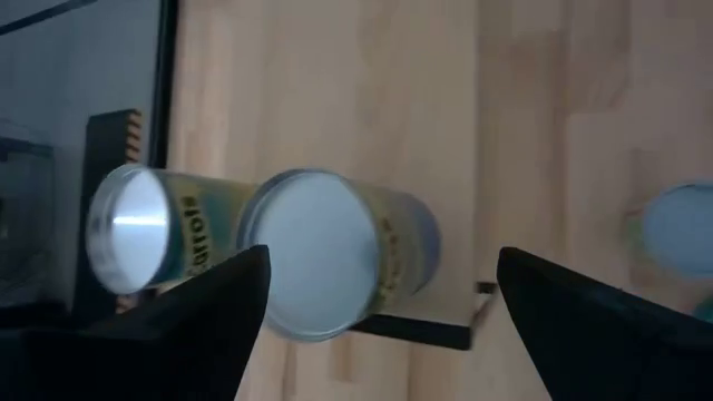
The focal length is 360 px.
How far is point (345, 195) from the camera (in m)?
0.138
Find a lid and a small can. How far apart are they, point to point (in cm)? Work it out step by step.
Lid: at (127, 218), depth ≈ 19.6 cm
Small can: at (164, 213), depth ≈ 17.9 cm
Difference across the image ≈ 3.0 cm
Depth difference = 19.6 - 17.9 = 1.7 cm
Straight-line distance = √(difference across the image² + depth difference²) = √(3.0² + 1.7²) = 3.4 cm
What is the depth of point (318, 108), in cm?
25.8
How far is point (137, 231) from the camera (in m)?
0.191
